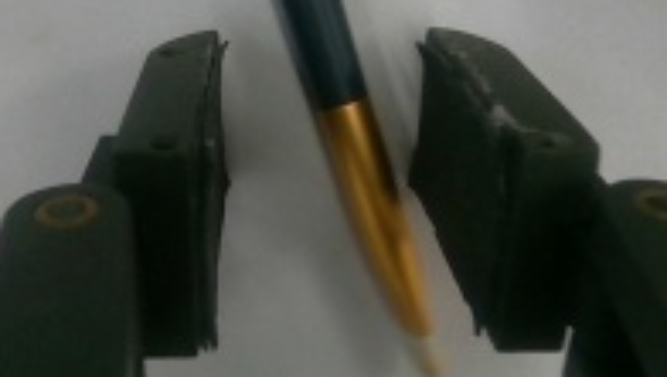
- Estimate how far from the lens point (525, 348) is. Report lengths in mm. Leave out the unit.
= 83
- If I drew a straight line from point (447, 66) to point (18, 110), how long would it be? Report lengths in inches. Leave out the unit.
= 2.4
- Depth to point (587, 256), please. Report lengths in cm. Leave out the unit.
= 7.6
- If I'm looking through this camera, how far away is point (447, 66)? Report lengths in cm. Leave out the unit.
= 8.8
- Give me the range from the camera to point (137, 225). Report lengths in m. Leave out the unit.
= 0.071
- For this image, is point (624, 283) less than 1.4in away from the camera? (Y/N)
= N
